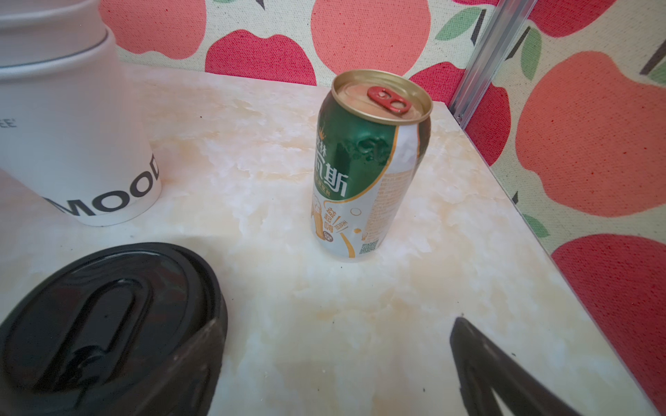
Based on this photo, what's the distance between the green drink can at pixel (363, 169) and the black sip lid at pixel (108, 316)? 13.7 cm
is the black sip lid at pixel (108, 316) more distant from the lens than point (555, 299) no
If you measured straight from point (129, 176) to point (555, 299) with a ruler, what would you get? 34.6 cm
